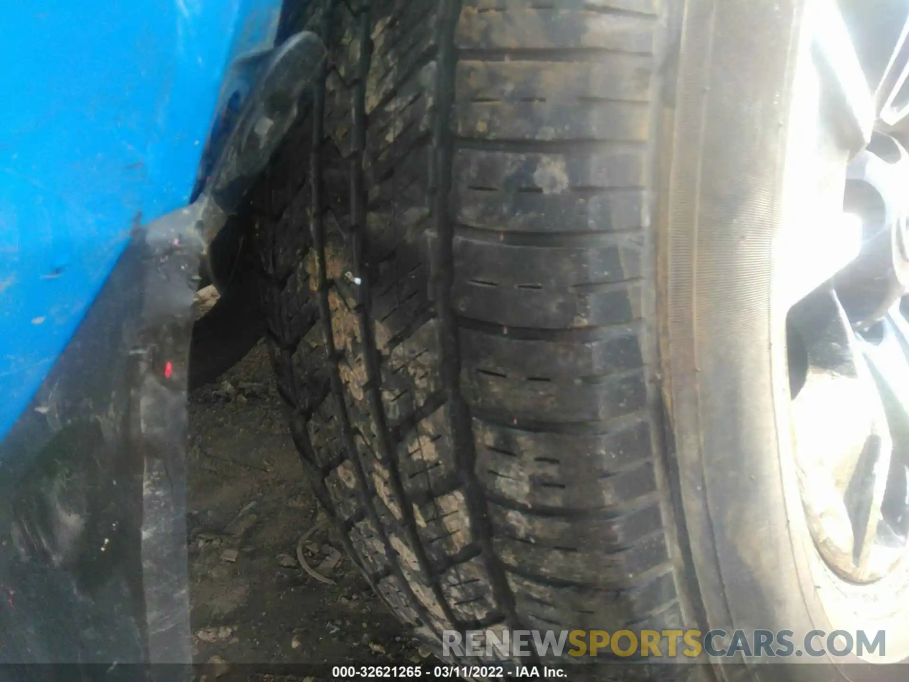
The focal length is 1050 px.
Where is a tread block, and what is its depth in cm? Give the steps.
Position in the image: (553, 30)
Edge pixels: (458, 26), (653, 34)
Size in the image = sqrt((653 - 458)^2 + (34 - 26)^2) = 195 px
Real size: about 4.8 cm
Depth = focal length * real size / size in the image = 1050 * 4.8 / 195 = 25.8 cm
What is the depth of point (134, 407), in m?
0.27
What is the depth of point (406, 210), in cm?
27.7
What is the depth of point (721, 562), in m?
0.29
